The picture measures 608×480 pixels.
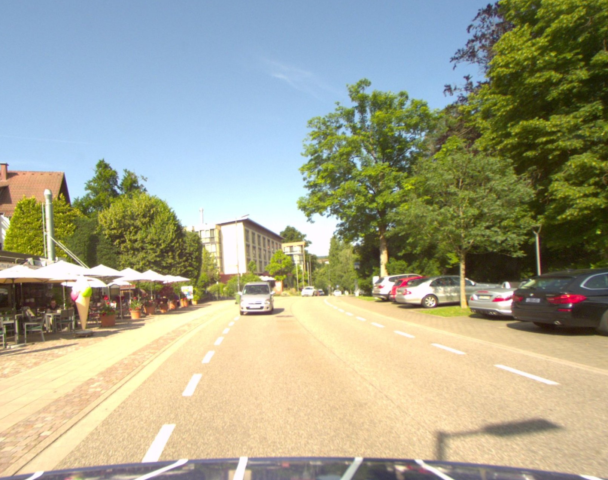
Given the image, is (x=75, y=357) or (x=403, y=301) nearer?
(x=75, y=357)

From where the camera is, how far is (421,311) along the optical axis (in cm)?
1643

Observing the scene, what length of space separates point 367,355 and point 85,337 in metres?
8.72

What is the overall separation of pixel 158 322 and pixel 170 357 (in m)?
8.57

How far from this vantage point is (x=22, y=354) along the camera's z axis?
776cm

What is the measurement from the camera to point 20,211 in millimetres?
24824

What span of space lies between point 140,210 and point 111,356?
23.9 meters

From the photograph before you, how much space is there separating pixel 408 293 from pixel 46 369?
14528 millimetres

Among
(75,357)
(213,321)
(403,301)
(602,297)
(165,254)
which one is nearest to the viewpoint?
(75,357)

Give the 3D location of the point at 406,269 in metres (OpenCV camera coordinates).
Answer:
(7.97, 2.54, 29.81)

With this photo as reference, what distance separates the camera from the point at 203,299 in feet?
102

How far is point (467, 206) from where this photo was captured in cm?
1333

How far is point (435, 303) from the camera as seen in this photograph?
1646 centimetres

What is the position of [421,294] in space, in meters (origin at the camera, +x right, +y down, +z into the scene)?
(5.13, 2.55, 16.53)

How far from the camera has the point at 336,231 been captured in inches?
1409

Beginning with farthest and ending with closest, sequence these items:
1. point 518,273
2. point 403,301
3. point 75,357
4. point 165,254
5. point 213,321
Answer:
point 518,273, point 165,254, point 403,301, point 213,321, point 75,357

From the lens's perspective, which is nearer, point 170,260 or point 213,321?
point 213,321

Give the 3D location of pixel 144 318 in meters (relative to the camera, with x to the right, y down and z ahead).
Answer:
(-8.51, 4.12, 16.55)

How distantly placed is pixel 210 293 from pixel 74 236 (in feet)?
54.9

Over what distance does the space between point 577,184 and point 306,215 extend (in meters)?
18.6

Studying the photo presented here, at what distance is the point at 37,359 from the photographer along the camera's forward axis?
7153 millimetres

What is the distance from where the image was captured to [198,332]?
11197 mm

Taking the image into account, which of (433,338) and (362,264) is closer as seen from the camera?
(433,338)
